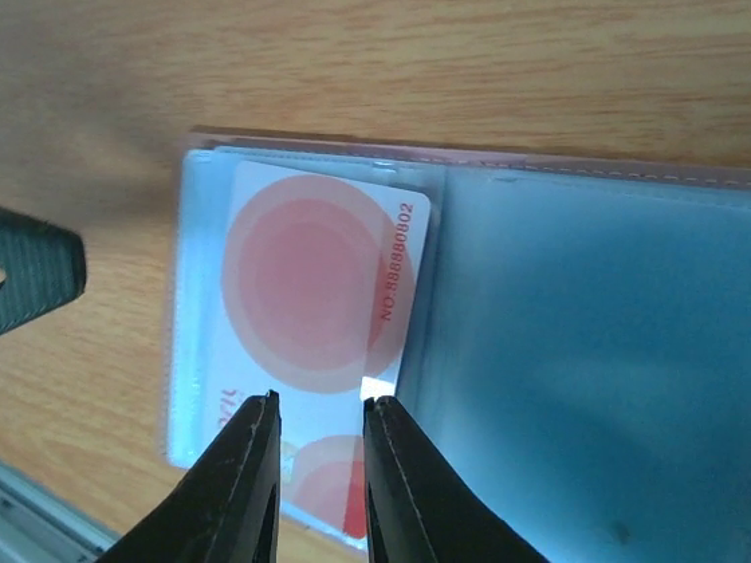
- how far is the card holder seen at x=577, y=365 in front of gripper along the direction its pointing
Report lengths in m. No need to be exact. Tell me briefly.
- 0.01m ahead.
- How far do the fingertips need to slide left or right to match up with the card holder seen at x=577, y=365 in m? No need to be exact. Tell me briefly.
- Approximately 0.05m to the right.
